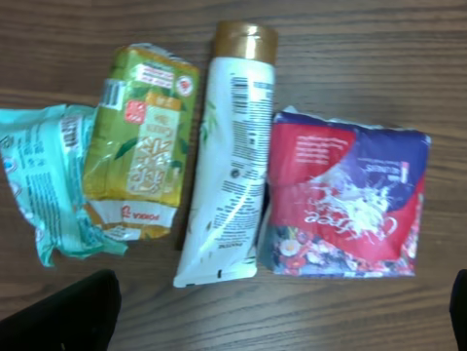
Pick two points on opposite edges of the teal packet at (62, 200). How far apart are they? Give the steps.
Real span ≈ 12.0 cm
Endpoints: (41, 109), (75, 256)
Apparent span = √((75 − 41)² + (256 − 109)²) = 151 px
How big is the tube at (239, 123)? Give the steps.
Real span ≈ 20.8 cm
Endpoints: (214, 282), (256, 24)
Apparent span = √((256 − 214)² + (282 − 24)²) = 261 px
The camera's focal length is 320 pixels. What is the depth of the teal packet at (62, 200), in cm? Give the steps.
Distance = focal length × real span / apparent span = 320 × 12.0 / 151 = 25.4 cm
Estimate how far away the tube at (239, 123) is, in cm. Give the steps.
Distance = focal length × real span / apparent span = 320 × 20.8 / 261 = 25.5 cm
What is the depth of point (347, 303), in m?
0.317
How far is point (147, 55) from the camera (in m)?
0.212
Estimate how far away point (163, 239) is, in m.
0.281
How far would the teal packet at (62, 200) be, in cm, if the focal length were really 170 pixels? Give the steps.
Distance = focal length × real span / apparent span = 170 × 12.0 / 151 = 13.5 cm
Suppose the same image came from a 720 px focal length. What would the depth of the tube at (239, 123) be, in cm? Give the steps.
Distance = focal length × real span / apparent span = 720 × 20.8 / 261 = 57.4 cm
